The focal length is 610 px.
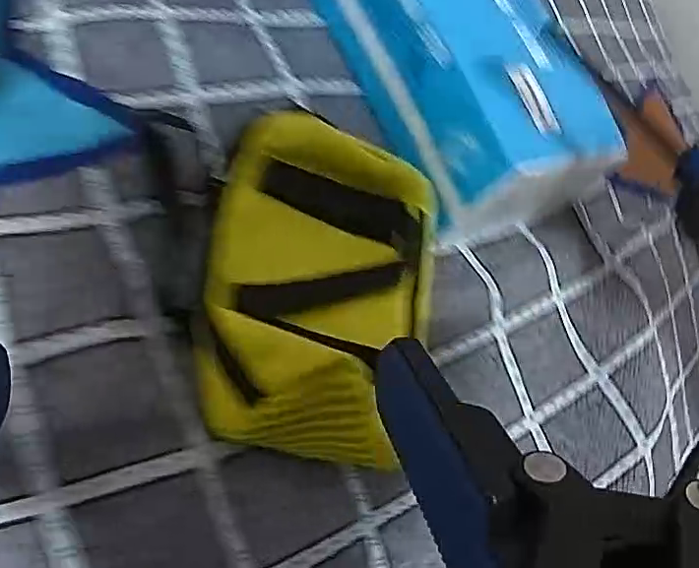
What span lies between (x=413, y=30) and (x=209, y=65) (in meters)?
0.079

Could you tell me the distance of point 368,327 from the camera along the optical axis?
18.7 cm

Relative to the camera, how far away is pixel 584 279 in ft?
0.889

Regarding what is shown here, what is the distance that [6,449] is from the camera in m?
0.129

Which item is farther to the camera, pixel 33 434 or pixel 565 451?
pixel 565 451

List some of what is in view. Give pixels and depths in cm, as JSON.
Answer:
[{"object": "yellow pouch", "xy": [322, 280], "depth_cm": 18.2}]

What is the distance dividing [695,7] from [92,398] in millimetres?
689

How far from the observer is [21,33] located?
0.173m

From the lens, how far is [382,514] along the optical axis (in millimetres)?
180

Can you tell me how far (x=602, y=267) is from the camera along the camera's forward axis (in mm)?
276

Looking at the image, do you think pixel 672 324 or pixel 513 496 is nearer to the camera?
pixel 513 496

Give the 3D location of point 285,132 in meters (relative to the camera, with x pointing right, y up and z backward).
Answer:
(-0.020, 0.048, -0.187)

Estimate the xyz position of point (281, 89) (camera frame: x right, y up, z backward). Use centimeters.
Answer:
(-2.5, 7.5, -22.4)

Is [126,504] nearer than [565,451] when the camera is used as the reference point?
Yes

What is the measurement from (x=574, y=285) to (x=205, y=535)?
19.3 cm

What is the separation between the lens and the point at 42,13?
0.180 metres

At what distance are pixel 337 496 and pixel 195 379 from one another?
0.183ft

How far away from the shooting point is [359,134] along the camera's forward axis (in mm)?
236
